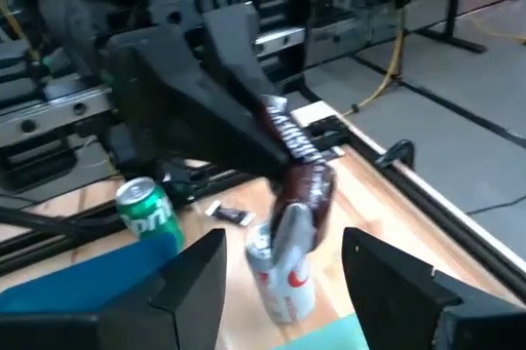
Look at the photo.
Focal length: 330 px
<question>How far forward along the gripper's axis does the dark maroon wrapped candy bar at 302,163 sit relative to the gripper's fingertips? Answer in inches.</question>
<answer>The dark maroon wrapped candy bar at 302,163 is 0.9 in ahead.</answer>
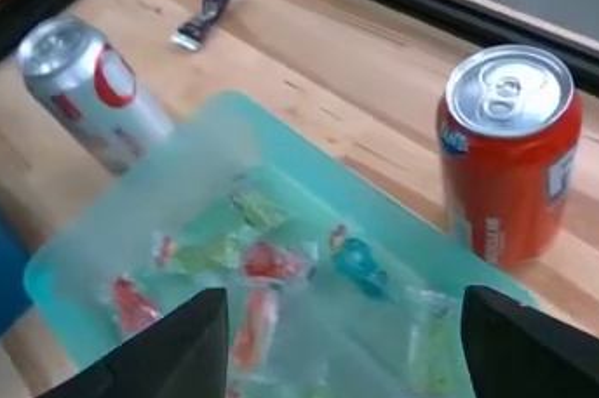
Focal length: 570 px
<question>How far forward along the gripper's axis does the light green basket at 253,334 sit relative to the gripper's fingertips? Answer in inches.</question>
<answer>The light green basket at 253,334 is 8.0 in ahead.</answer>
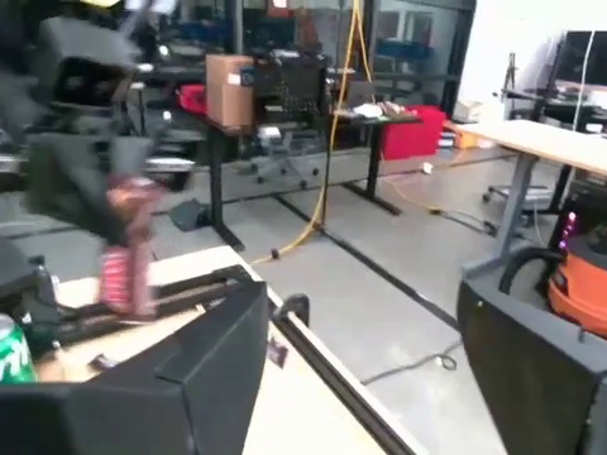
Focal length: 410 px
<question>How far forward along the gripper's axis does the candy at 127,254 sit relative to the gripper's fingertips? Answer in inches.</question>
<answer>The candy at 127,254 is 5.4 in ahead.</answer>
